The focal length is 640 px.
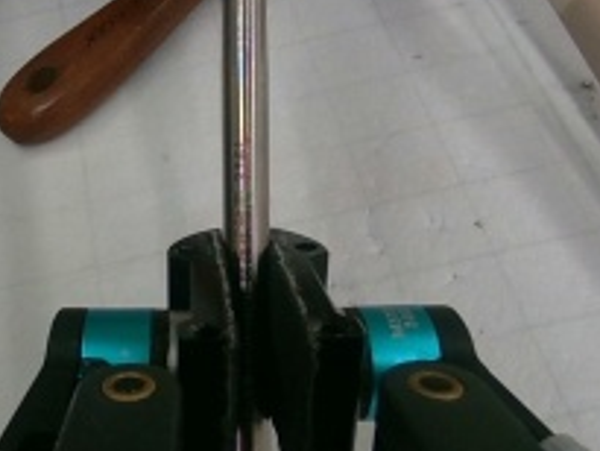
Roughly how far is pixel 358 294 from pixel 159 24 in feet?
0.309

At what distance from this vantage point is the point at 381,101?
18.4cm

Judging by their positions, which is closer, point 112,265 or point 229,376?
point 229,376

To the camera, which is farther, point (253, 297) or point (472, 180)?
point (472, 180)

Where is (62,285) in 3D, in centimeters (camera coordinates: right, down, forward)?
(-6.0, 1.5, 15.4)

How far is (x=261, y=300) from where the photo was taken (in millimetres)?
92

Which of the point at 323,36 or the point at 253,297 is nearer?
the point at 253,297

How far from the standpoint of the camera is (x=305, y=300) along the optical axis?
81 millimetres

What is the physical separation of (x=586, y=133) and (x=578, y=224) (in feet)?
0.090

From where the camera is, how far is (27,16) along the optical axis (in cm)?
20.1

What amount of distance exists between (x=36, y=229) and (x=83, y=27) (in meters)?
0.060

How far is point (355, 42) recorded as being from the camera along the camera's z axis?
0.195 metres

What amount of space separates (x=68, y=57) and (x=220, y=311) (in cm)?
12.2

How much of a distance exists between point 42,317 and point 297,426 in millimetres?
94

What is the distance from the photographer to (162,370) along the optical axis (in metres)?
0.068

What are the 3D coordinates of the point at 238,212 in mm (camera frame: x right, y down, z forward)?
(-10, -2, 97)

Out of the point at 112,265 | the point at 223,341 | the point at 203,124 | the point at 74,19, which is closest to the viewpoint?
the point at 223,341

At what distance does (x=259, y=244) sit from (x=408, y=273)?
70 millimetres

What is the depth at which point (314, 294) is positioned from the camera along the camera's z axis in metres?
0.083

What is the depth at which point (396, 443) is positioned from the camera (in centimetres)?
6.8

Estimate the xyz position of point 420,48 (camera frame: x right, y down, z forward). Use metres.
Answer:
(0.033, -0.050, 0.194)

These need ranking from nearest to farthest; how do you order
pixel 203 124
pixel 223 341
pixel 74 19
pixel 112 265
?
pixel 223 341, pixel 112 265, pixel 203 124, pixel 74 19

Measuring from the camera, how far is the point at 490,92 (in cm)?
18.6
